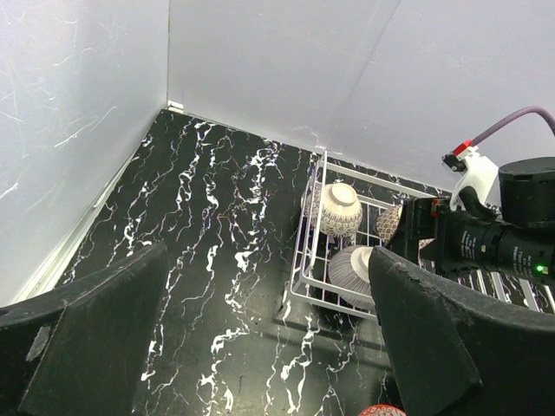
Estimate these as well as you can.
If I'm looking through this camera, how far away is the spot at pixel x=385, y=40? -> Around 65.2 cm.
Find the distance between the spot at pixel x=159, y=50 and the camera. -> Around 68.5 cm.
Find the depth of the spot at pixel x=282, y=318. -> Around 54.1 cm.
